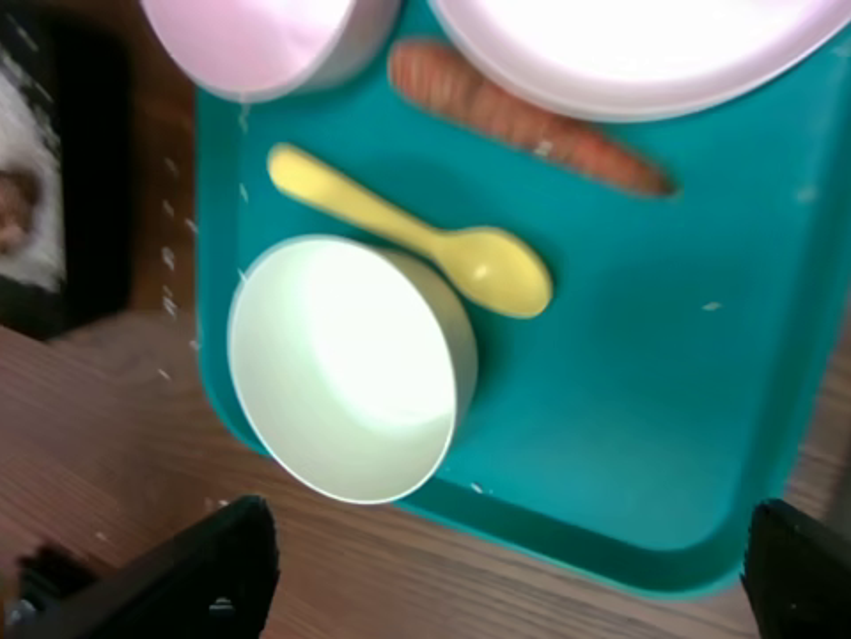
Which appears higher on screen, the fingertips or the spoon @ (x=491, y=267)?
The spoon @ (x=491, y=267) is higher in the image.
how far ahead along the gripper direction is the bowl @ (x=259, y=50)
The bowl @ (x=259, y=50) is 22.5 centimetres ahead.
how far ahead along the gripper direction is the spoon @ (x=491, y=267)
The spoon @ (x=491, y=267) is 16.3 centimetres ahead.
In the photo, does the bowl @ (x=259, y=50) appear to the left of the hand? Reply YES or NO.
YES
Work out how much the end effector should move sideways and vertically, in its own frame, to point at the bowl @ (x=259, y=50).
The gripper should go 11.9 centimetres to the left and 7.3 centimetres up.
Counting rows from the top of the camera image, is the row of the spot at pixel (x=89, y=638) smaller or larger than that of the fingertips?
The row number is larger for the spot at pixel (x=89, y=638).
